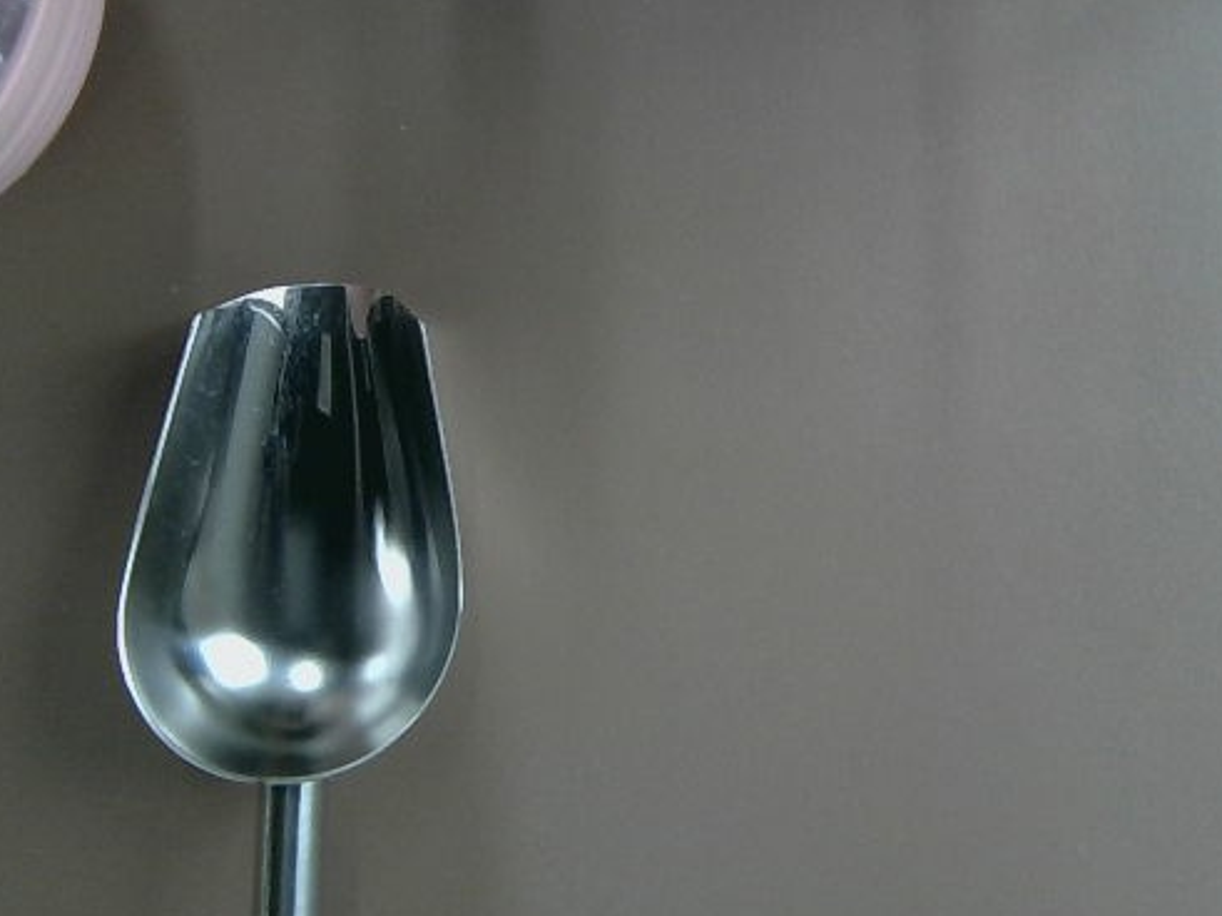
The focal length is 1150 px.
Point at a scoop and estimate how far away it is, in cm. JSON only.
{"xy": [292, 573], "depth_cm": 34.7}
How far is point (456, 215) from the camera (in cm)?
37.3
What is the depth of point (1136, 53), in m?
0.384
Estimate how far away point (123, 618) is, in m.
0.330
